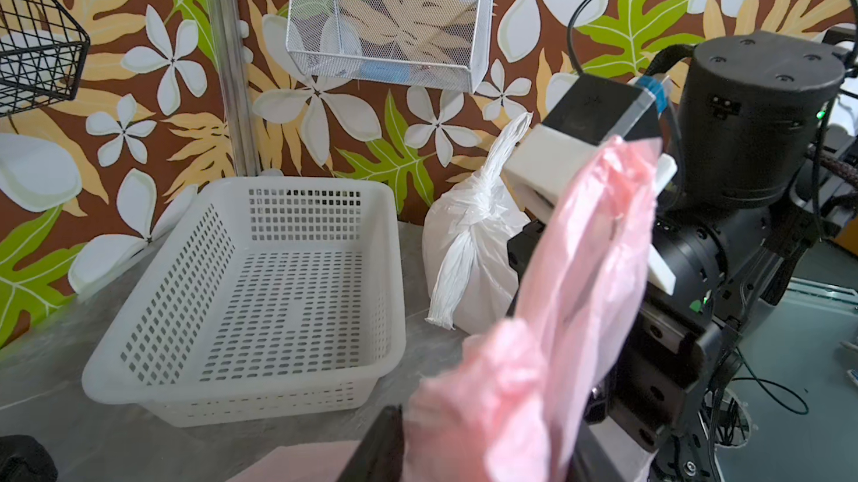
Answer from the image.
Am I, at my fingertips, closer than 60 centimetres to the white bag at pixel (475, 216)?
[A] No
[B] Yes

B

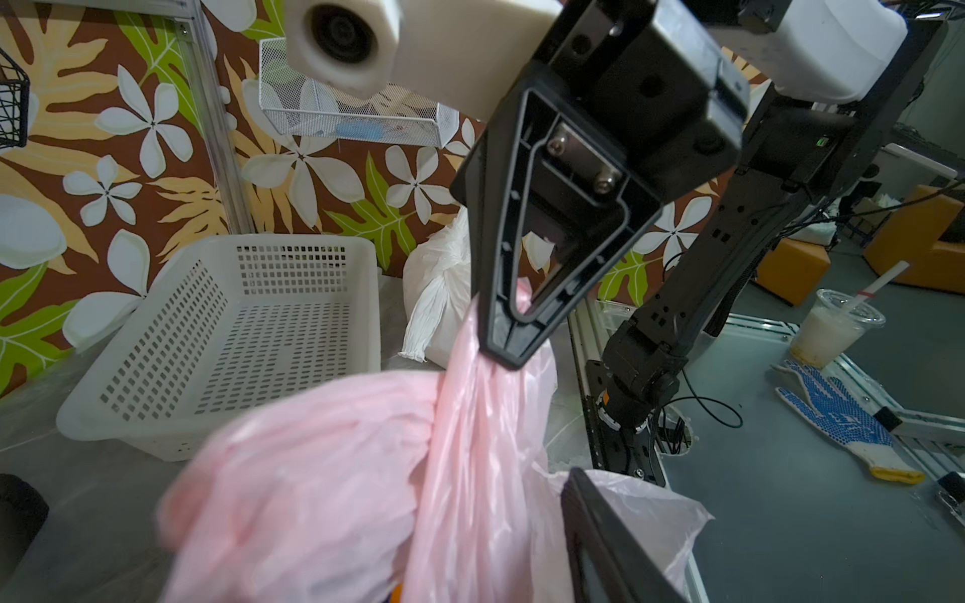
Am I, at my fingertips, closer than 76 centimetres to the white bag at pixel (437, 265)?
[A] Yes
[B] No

A

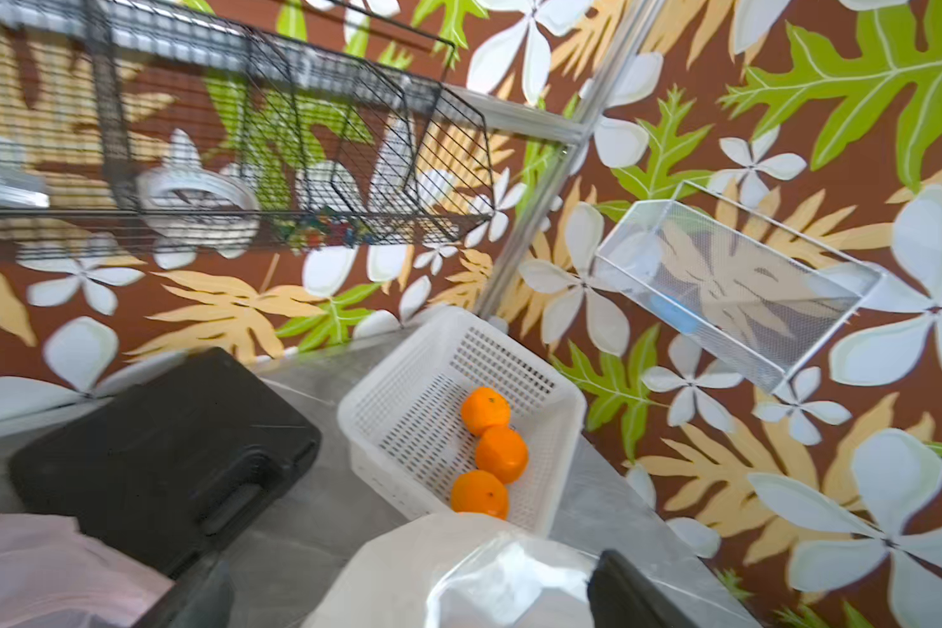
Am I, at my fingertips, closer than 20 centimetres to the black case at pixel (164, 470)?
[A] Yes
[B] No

B

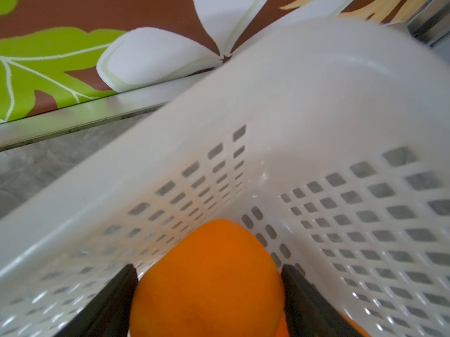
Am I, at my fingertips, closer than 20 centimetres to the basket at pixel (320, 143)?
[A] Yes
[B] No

A

